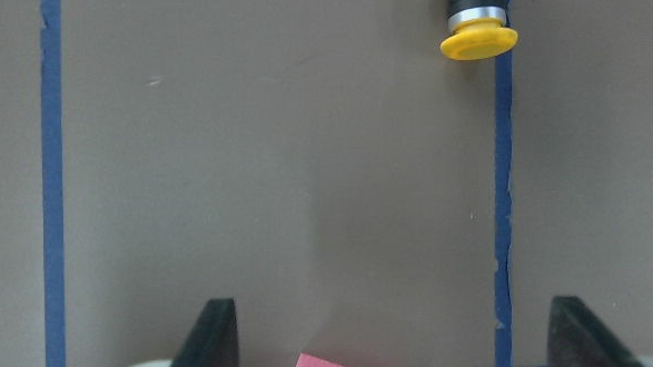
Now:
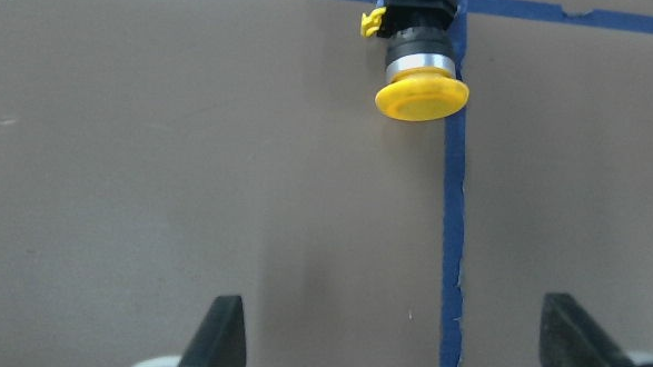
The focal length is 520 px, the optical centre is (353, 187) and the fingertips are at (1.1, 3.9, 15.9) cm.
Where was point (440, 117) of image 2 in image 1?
[492, 56]
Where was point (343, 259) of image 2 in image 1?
[415, 179]
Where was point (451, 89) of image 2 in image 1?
[504, 36]
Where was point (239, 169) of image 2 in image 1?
[332, 111]
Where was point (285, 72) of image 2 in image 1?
[363, 25]
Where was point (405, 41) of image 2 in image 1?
out of view
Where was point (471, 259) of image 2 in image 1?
[517, 171]
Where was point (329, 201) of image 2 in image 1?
[403, 132]
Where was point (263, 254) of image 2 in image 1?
[353, 180]
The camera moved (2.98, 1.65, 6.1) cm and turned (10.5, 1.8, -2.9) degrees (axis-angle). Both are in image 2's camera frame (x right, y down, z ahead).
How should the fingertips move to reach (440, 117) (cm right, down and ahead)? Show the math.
In image 1: (492, 56)
Lens distortion: small
Without the rotation = (492, 56) rotated by (-10.5, -1.8, 2.9) degrees = (475, 161)
Disparity in y = 161 - 117 = 44 px
Pixels from centre = 161 - 187 = -26 px
Depth = (focal length × move down - pixels from centre × move ahead) / disparity = (520 × 1.65 - (-26) × 6.1) / 44 = (858 - (-158.6)) / 44 = 1016.6 / 44 = 23.1 cm
Right of the camera = (x - centre x) × depth / focal length = (440 - 353) × 23.1 / 520 = 3.9 cm
Down from the camera = (y - centre y) × depth / focal length = (117 - 187) × 23.1 / 520 = -3.1 cm
Offset = (right, down, depth) - fingertips = (3.9, -3.1, 23.1) - (1.1, 3.9, 15.9) = (2.8, -7.0, 7.2) cm
Would the fingertips close on that exact spot? no
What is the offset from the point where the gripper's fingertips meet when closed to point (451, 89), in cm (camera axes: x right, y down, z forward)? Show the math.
In image 1: (504, 36)
Lens distortion: small
Without the rotation = (504, 36) rotated by (-10.5, -1.8, 2.9) degrees = (486, 143)
Disparity in y = 143 - 89 = 54 px
Pixels from centre = 143 - 187 = -44 px
Depth = (focal length × move down - pixels from centre × move ahead) / disparity = (520 × 1.65 - (-44) × 6.1) / 54 = (858 - (-268.4)) / 54 = 1126.4 / 54 = 20.9 cm
Right of the camera = (x - centre x) × depth / focal length = (451 - 353) × 20.9 / 520 = 3.9 cm
Down from the camera = (y - centre y) × depth / focal length = (89 - 187) × 20.9 / 520 = -3.9 cm
Offset = (right, down, depth) - fingertips = (3.9, -3.9, 20.9) - (1.1, 3.9, 15.9) = (2.8, -7.8, 5.0) cm
Would the fingertips close on that exact spot? no
